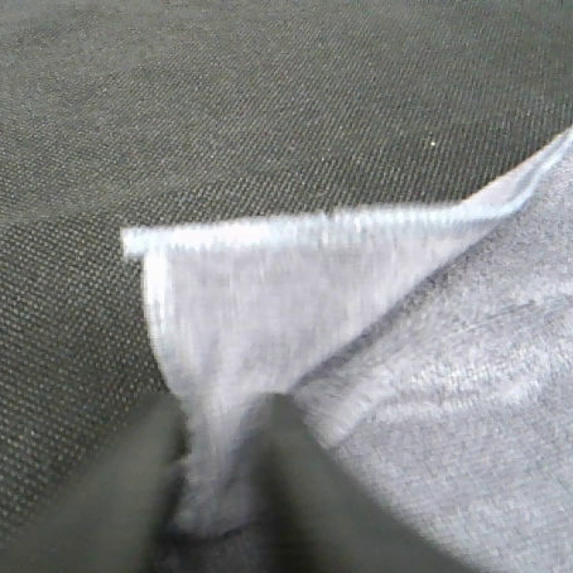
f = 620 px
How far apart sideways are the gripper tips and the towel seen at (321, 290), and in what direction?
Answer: 2.4 cm right.
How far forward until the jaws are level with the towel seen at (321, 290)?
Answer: 2.9 cm.
